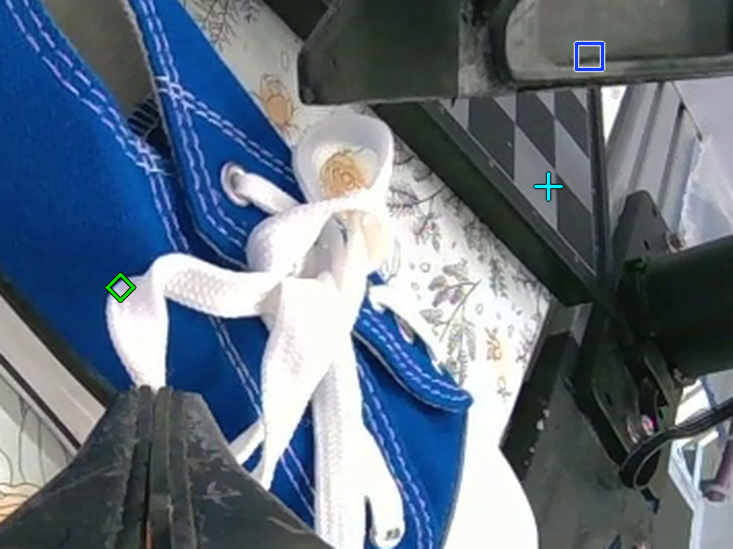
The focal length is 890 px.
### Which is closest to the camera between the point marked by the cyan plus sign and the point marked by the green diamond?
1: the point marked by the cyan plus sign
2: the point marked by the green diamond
2

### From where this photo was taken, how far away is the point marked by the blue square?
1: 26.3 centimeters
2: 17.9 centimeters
2

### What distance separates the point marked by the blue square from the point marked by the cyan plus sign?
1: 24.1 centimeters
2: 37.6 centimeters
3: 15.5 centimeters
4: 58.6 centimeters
1

